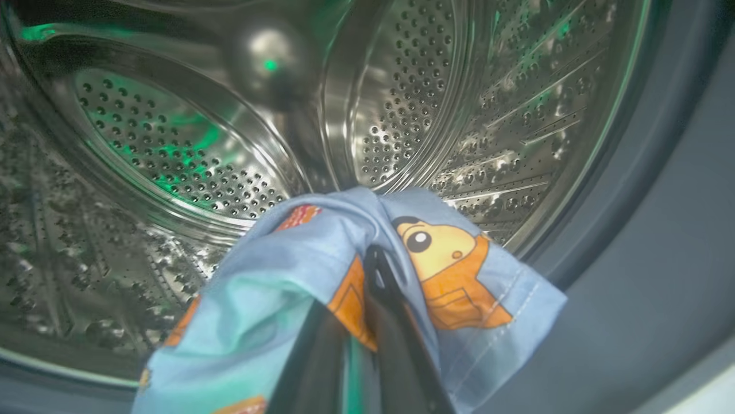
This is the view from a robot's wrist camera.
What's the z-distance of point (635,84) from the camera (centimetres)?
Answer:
10.3 cm
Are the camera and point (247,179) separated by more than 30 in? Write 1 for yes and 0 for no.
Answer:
0
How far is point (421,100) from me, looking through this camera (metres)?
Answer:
0.408 m
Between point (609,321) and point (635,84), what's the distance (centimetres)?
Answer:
9.1 cm
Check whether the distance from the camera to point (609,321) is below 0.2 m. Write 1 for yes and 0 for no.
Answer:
1
